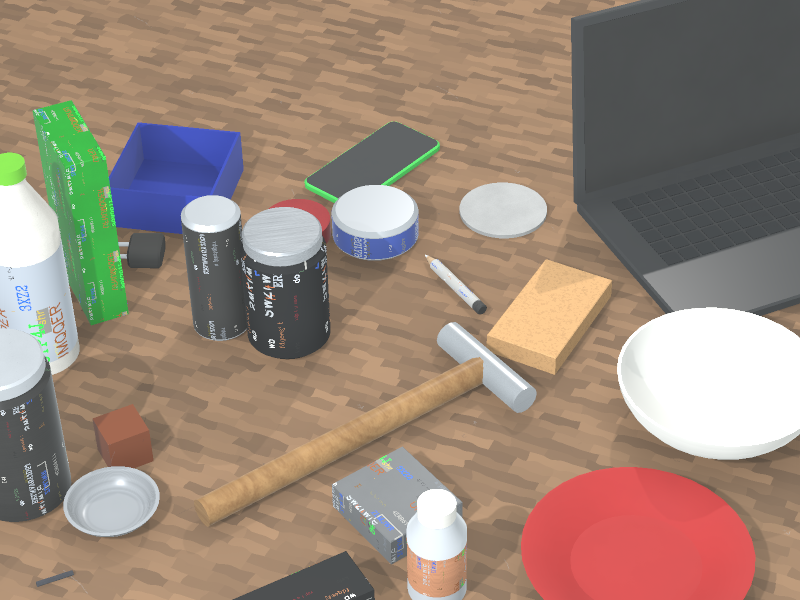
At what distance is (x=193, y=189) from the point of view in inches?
72.91

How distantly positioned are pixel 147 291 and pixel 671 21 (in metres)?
0.566

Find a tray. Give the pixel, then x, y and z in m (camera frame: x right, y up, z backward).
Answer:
[172, 173], at (-0.235, 0.131, -1.874)

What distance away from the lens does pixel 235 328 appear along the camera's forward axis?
1666 millimetres

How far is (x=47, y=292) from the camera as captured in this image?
1.587m

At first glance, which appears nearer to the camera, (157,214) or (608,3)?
(157,214)

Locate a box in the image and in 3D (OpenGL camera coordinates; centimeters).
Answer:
[82,210], at (-28.2, 8.0, -161.2)

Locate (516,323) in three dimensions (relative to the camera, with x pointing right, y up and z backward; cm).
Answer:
(10.6, -2.1, -165.6)

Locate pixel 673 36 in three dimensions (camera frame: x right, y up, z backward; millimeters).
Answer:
(265, 255, -1755)

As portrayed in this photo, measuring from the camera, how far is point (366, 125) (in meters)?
1.941

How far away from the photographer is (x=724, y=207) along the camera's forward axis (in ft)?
5.905

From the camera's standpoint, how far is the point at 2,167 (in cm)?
152.5

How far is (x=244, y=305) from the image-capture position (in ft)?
5.454

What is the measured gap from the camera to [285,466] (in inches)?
59.64

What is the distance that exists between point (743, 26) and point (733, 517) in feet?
1.805

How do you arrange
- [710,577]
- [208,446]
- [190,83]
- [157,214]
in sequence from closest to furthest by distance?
[710,577] → [208,446] → [157,214] → [190,83]

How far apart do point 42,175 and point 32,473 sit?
0.498 m

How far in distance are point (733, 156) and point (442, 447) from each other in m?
0.509

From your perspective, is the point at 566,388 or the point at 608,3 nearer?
the point at 566,388
